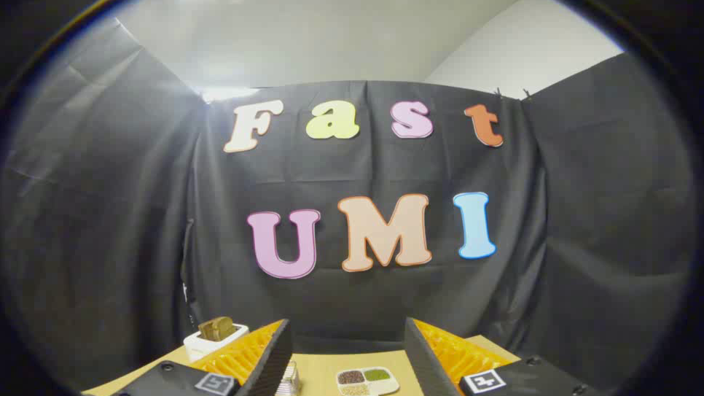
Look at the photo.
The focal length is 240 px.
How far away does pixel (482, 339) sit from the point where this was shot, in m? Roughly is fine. The camera is separated from pixel (482, 339) by 0.61 m.
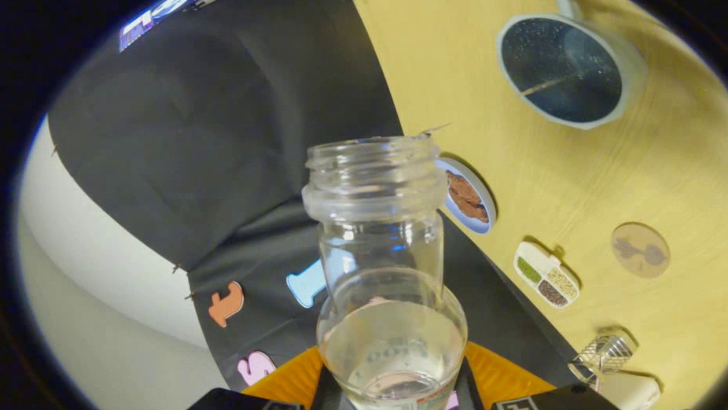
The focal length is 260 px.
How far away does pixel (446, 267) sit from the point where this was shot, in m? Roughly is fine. The camera is separated from pixel (446, 267) by 0.73 m.
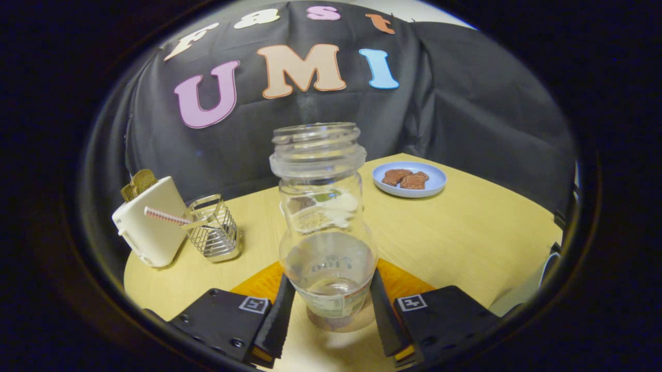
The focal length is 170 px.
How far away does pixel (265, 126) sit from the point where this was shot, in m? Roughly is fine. The camera is separated from pixel (265, 126) by 0.50 m.
